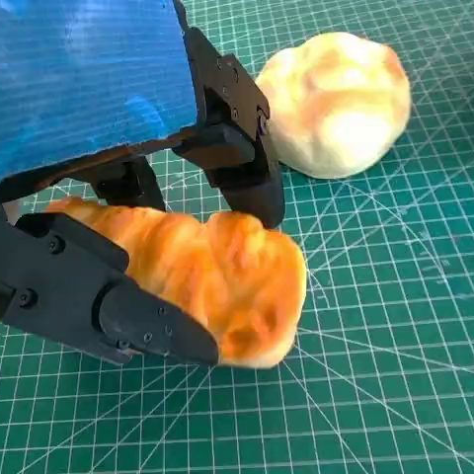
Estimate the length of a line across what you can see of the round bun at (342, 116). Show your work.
True size ≈ 7.1 cm
Edge pixels: (311, 37), (364, 170)
Size in pixels = √((364 - 311)² + (170 - 37)²) = 143 px
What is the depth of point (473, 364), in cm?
15.1
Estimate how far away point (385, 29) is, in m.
0.261
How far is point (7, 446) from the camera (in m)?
0.157
